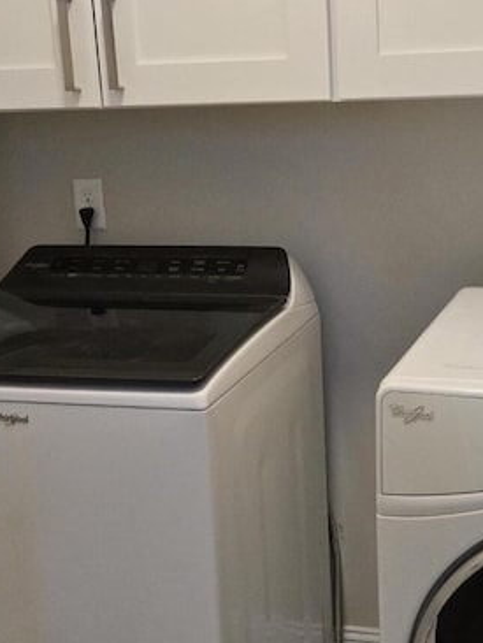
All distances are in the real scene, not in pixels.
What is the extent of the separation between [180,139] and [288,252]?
0.33 meters

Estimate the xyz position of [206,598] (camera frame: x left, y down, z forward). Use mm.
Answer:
(52, 426, 1533)

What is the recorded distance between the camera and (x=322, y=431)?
81.2 inches

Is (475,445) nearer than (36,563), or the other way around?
(475,445)

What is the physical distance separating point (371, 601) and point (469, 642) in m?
0.90

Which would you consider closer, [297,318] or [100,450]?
[100,450]

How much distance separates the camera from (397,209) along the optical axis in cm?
196

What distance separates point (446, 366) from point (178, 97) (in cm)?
71

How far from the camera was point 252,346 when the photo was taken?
1.65m

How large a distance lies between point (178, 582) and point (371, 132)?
0.94 meters

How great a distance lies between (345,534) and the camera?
2.16 m

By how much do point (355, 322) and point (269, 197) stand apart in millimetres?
312

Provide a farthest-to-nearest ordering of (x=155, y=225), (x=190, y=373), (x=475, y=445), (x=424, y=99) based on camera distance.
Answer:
(x=155, y=225)
(x=424, y=99)
(x=190, y=373)
(x=475, y=445)

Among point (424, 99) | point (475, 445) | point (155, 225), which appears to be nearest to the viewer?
point (475, 445)

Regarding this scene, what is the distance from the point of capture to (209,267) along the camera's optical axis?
198cm

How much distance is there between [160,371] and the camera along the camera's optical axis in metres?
1.50

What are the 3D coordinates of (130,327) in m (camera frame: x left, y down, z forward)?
(0.19, 0.01, 1.79)

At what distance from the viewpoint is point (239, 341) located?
1614 millimetres

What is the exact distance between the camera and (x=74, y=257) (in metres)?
2.11

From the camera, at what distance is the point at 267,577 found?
176 cm

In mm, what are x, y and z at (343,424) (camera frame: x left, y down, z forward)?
(-219, 220, 2106)

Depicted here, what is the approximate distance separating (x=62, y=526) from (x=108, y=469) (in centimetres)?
13

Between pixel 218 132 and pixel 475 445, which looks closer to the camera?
pixel 475 445
